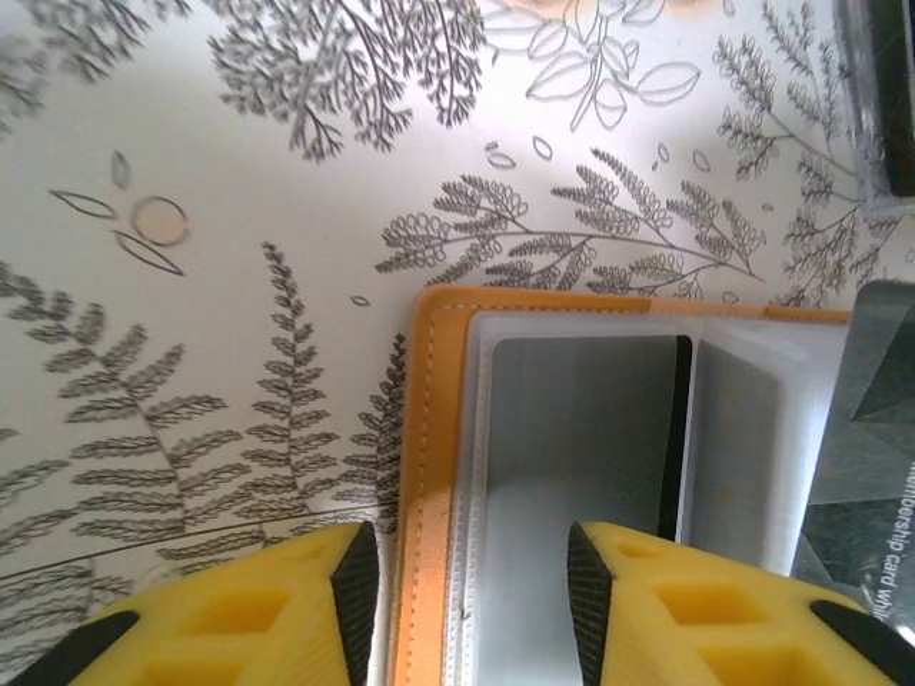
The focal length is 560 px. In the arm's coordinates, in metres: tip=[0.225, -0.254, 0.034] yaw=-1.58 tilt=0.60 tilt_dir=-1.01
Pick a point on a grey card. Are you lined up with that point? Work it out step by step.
Grey card: pixel (865, 429)
Going straight down, the gripper lands at: (443, 522)
Offset right in the image ~ 0.059 m
Offset up in the image ~ 0.019 m
Image right, in the arm's axes = (cos(yaw), sin(yaw)) = (cos(-1.58), sin(-1.58)) = (-0.009, -1.000)
Image up, in the arm's axes = (-sin(yaw), cos(yaw)) = (1.000, -0.009)
Move = offset right * image right + offset up * image up = 0.059 * (-0.009, -1.000) + 0.019 * (1.000, -0.009) = (0.018, -0.059) m
New position = tip + move = (0.225, -0.254) + (0.018, -0.059) = (0.243, -0.313) m
Length of the move = sqrt(0.018**2 + (-0.059)**2) = 0.062 m
Lined up (within 0.02 m)? 0.062 >= 0.02, so no
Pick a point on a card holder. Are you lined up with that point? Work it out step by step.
Card holder: pixel (428, 429)
Going straight down, the gripper lands at: (443, 522)
Offset right in the image ~ -0.002 m
Offset up in the image ~ 0.018 m
Image right, in the arm's axes = (cos(yaw), sin(yaw)) = (cos(-1.58), sin(-1.58)) = (-0.009, -1.000)
Image up, in the arm's axes = (-sin(yaw), cos(yaw)) = (1.000, -0.009)
Move = offset right * image right + offset up * image up = -0.002 * (-0.009, -1.000) + 0.018 * (1.000, -0.009) = (0.018, 0.002) m
New position = tip + move = (0.225, -0.254) + (0.018, 0.002) = (0.243, -0.252) m
Length of the move = sqrt(0.018**2 + 0.002**2) = 0.018 m
Lined up (within 0.02 m)? 0.018 < 0.02, so yes
